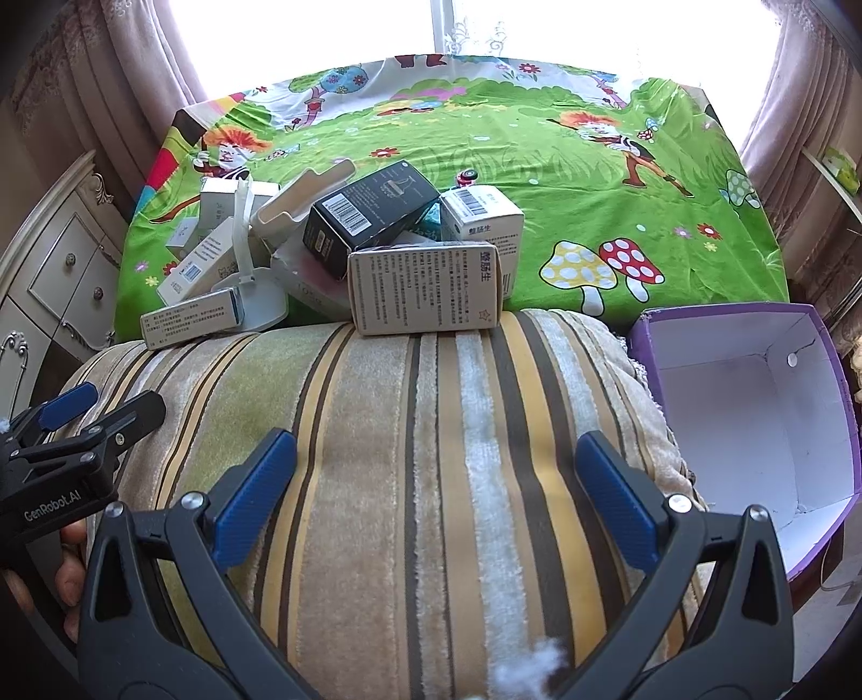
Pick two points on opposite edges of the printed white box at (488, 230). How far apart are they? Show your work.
True span ≈ 6.1 cm
Opposite edges: (449, 190), (517, 260)
Span in the image = √((517 - 449)² + (260 - 190)²) = 98 px
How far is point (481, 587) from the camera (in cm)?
6.5
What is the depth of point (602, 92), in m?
0.475
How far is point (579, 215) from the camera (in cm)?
28.2
